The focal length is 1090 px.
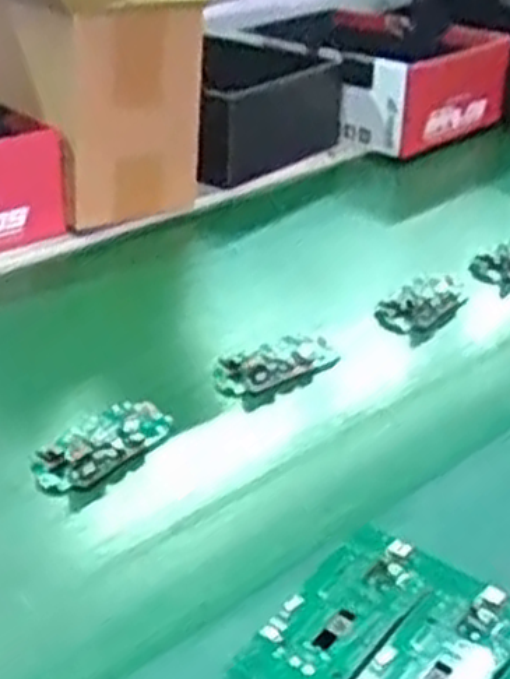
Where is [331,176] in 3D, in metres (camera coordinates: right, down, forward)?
(0.075, -0.158, 1.090)

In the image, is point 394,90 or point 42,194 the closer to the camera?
point 42,194

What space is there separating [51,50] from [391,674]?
0.575 meters

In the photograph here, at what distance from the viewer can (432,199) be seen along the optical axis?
3.949ft

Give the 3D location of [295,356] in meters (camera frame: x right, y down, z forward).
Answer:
(0.027, 0.012, 0.744)

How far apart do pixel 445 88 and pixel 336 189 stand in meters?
0.144

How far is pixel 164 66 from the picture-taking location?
34.45 inches

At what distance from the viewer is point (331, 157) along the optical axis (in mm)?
1084

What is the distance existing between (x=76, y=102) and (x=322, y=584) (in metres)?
0.502

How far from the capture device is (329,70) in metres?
1.093

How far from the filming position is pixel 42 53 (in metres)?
0.853

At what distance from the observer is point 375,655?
45.8cm

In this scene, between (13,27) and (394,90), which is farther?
(394,90)

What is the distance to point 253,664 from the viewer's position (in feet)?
1.500

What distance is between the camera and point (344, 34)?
130.4cm

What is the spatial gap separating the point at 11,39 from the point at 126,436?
0.381m

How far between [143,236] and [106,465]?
361mm

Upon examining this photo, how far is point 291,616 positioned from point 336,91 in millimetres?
723

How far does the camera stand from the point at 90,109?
86.4cm

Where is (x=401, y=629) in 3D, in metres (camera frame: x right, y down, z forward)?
(0.064, 0.127, 0.469)
